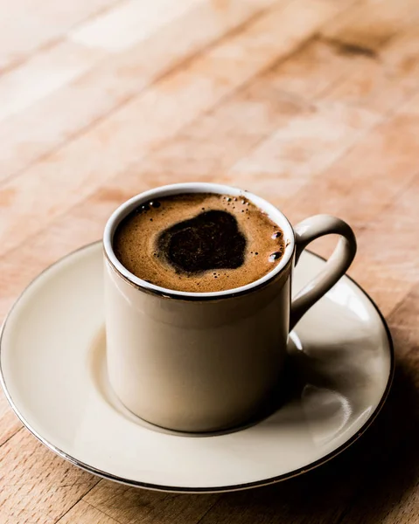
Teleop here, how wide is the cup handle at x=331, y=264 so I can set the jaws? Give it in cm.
1.8 cm wide.
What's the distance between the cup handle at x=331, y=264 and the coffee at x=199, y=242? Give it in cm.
About 4.7 cm, straight-line.
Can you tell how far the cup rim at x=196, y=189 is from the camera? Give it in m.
Approximately 0.398 m.
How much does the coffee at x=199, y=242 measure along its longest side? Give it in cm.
It measures roughly 5.4 cm.
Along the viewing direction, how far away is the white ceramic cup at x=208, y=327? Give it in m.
0.352 m.
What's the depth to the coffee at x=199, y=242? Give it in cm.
Estimated at 37.7 cm.
